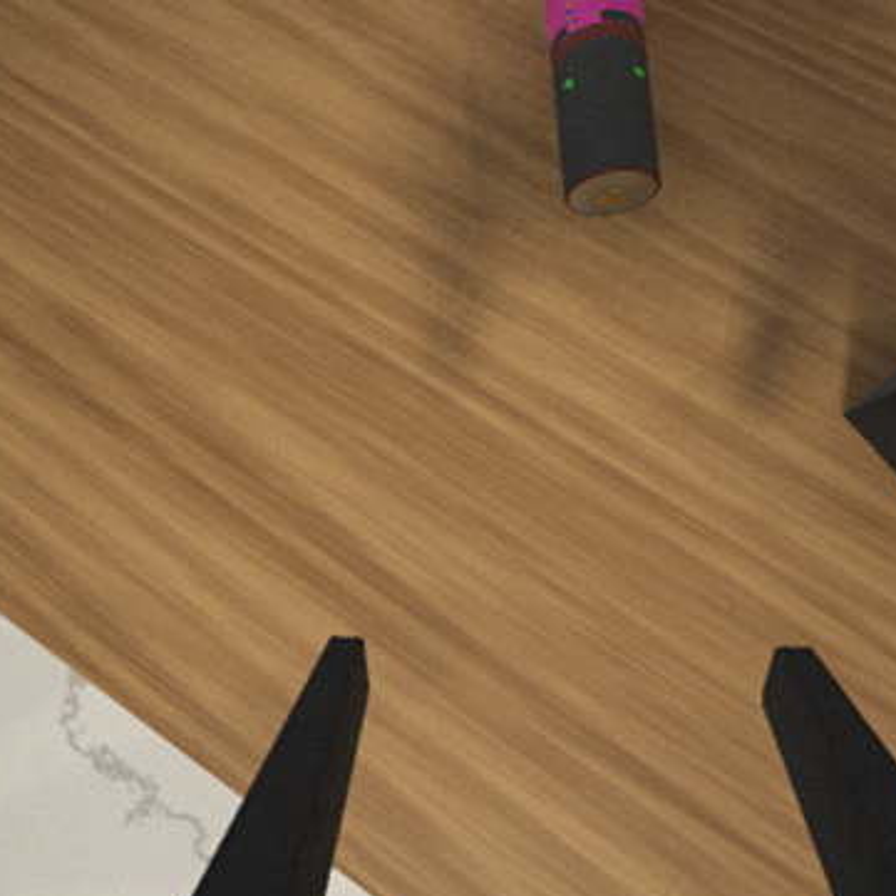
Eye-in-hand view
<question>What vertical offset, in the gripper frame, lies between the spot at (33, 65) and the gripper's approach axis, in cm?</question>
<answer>8.0 cm up.</answer>
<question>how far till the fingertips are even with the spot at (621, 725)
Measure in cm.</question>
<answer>About 2.5 cm.</answer>
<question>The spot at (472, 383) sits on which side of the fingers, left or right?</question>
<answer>Left.</answer>
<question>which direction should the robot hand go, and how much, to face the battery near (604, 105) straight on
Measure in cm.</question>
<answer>0.9 cm right / 7.3 cm up.</answer>
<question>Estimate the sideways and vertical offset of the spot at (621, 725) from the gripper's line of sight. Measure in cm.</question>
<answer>1.7 cm right / 4.4 cm down.</answer>
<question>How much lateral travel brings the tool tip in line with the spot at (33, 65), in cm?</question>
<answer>13.7 cm left.</answer>
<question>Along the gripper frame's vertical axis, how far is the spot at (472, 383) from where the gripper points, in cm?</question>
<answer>1.6 cm up.</answer>
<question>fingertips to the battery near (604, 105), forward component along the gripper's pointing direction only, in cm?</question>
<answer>About 8.5 cm.</answer>
